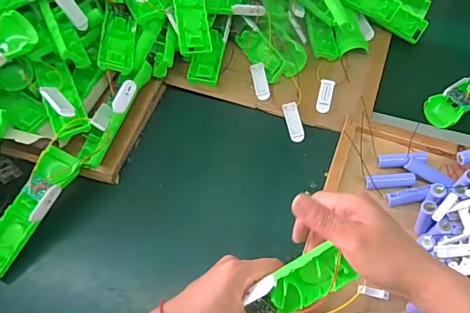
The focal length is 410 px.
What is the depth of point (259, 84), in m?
0.61
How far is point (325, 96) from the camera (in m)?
0.61
